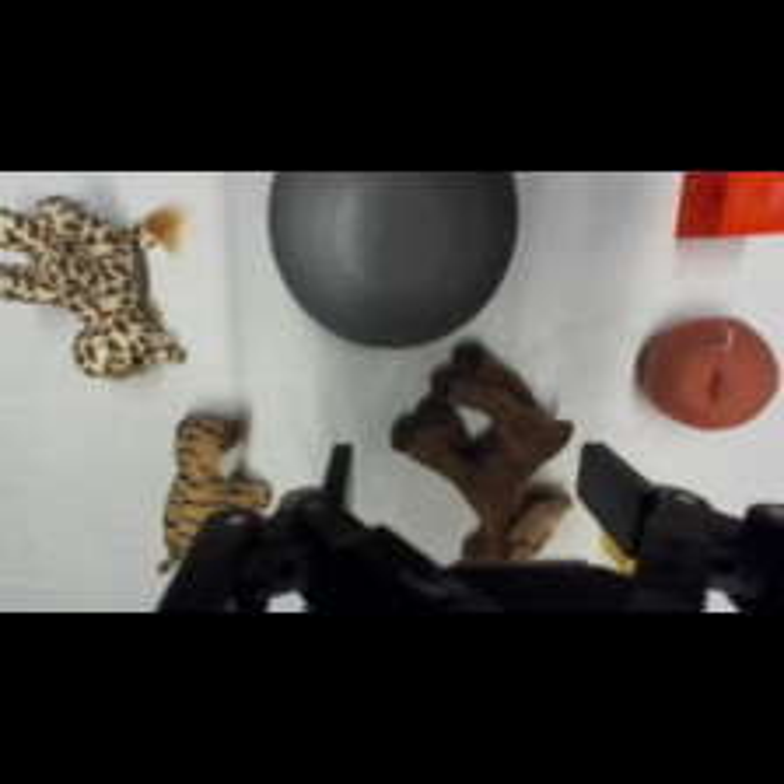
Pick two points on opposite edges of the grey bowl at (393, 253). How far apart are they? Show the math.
Real size: about 17.7 cm
Opposite edges: (278, 260), (509, 260)
Size in pixels = 509 - 278 = 231 px
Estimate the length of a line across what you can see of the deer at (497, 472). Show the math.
Real size: about 16.3 cm
Opposite edges: (422, 402), (555, 526)
Size in pixels = sqrt((555 - 422)^2 + (526 - 402)^2) = 182 px
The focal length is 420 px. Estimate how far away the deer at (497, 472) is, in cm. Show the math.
Depth = focal length * real size / size in pixels = 420 * 16.3 / 182 = 37.6 cm
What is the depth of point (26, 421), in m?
0.402
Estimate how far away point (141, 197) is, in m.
0.348
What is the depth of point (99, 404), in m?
0.398
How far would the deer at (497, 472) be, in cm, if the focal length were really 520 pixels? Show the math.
Depth = focal length * real size / size in pixels = 520 * 16.3 / 182 = 46.6 cm
